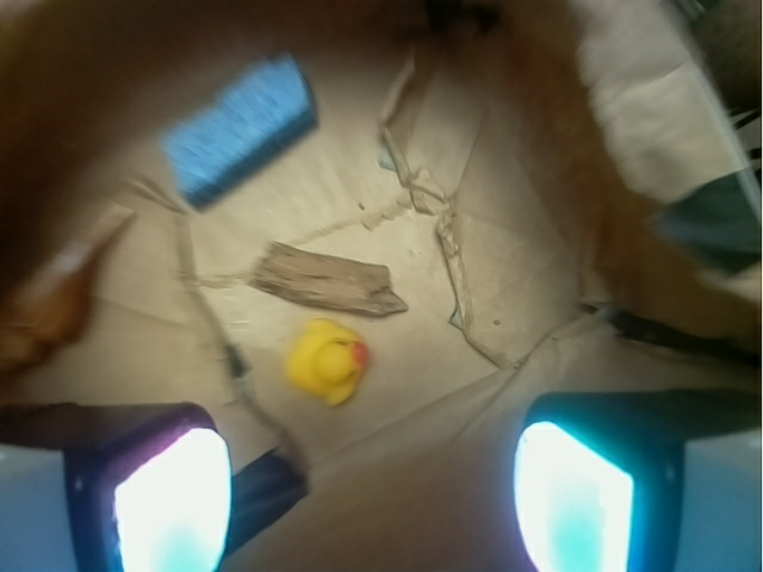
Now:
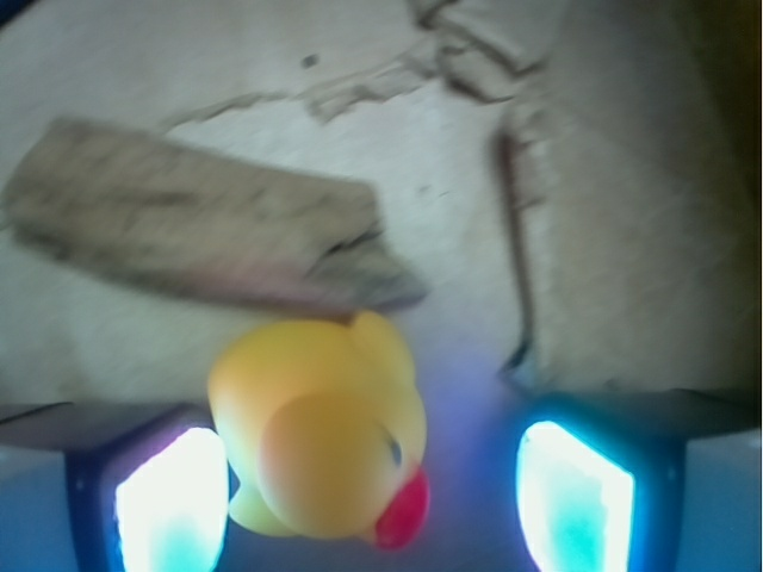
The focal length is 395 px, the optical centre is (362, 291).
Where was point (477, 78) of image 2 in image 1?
[428, 206]
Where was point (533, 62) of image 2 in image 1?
[450, 196]
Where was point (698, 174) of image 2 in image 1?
[531, 230]
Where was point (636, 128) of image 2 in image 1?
[499, 214]
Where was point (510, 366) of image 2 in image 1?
[451, 317]
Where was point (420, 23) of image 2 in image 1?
[403, 186]
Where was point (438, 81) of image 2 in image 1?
[413, 209]
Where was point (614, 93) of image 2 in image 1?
[489, 201]
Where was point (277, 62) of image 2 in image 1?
[349, 209]
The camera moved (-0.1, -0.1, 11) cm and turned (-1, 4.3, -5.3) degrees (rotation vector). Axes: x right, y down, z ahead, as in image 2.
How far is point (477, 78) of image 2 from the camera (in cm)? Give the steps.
Same point in image 1: (428, 206)
Lens distortion: small
Corrected for the turn = (428, 206) rotated by (1, -4.3, 5.3) degrees = (406, 205)
Disparity in y = 205 − 78 = 127 px
Pixels from centre = 205 − 291 = -86 px
Depth = (focal length × move down − pixels from centre × move ahead) ÷ disparity = (395 × (-0.1) − (-86) × 11) ÷ 127 = (-39.5 − (-946)) ÷ 127 = 906.5 ÷ 127 = 7.1 cm
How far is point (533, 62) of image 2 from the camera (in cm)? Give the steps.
Same point in image 1: (450, 196)
Lens distortion: too large to triangulate
Depth by eye ≈ 7.0 cm
